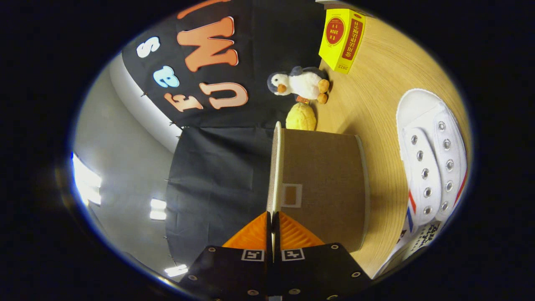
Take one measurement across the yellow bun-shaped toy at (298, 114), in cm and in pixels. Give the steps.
True size ≈ 11.3 cm
Endpoints: (287, 114), (316, 116)
Size in pixels = √((316 − 287)² + (116 − 114)²) = 29 px
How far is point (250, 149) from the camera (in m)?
1.149
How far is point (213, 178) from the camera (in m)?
1.081
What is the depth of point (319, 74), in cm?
35.1
